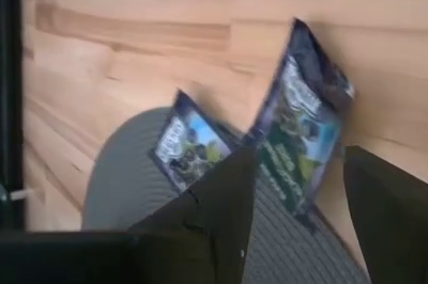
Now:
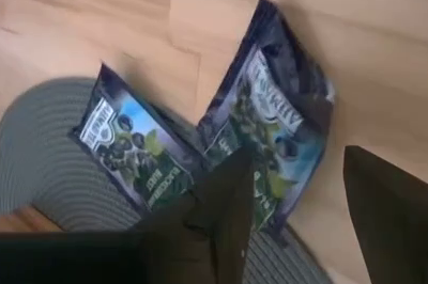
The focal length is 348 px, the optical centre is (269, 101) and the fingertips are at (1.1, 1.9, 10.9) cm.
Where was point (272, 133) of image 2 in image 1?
[299, 118]
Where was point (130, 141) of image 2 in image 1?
[194, 152]
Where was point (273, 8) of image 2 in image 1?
[303, 24]
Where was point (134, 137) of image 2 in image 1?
[197, 148]
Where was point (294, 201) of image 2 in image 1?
[318, 184]
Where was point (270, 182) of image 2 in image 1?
[300, 165]
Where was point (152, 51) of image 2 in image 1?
[217, 78]
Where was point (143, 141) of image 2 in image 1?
[205, 151]
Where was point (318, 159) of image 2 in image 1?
[337, 139]
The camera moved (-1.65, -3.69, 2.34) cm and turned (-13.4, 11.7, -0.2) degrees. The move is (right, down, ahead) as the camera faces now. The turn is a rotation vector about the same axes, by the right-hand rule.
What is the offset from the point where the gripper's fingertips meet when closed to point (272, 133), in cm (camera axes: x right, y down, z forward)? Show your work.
In image 1: (299, 118)
Lens distortion: small
Without the rotation = (299, 118) rotated by (13.4, -11.7, 0.2) degrees = (227, 35)
Disparity in y = 35 − 133 = -98 px
Pixels from centre = 35 − 101 = -66 px
Depth = (focal length × move down − pixels from centre × move ahead) ÷ disparity = (348 × (-3.69) − (-66) × 2.34) ÷ (-98) = (-1284.12 − (-154.44)) ÷ (-98) = -1129.68 ÷ (-98) = 11.5 cm
Right of the camera = (x − centre x) × depth ÷ focal length = (272 − 269) × 11.5 ÷ 348 = 0.1 cm
Down from the camera = (y − centre y) × depth ÷ focal length = (133 − 101) × 11.5 ÷ 348 = 1.1 cm
Offset = (right, down, depth) − fingertips = (0.1, 1.1, 11.5) − (1.1, 1.9, 10.9) = (-1.0, -0.8, 0.6) cm
Would closing now pinch that exact spot? maybe
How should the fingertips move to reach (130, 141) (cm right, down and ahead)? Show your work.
In image 1: (194, 152)
Lens distortion: small
Without the rotation = (194, 152) rotated by (13.4, -11.7, 0.2) degrees = (116, 70)
Disparity in y = 70 − 141 = -71 px
Pixels from centre = 70 − 101 = -31 px
Depth = (focal length × move down − pixels from centre × move ahead) ÷ disparity = (348 × (-3.69) − (-31) × 2.34) ÷ (-71) = (-1284.12 − (-72.54)) ÷ (-71) = -1211.58 ÷ (-71) = 17.1 cm
Right of the camera = (x − centre x) × depth ÷ focal length = (130 − 269) × 17.1 ÷ 348 = -6.8 cm
Down from the camera = (y − centre y) × depth ÷ focal length = (141 − 101) × 17.1 ÷ 348 = 2.0 cm
Offset = (right, down, depth) − fingertips = (-6.8, 2.0, 17.1) − (1.1, 1.9, 10.9) = (-7.9, 0.1, 6.2) cm
Would closing now pinch that exact spot? no
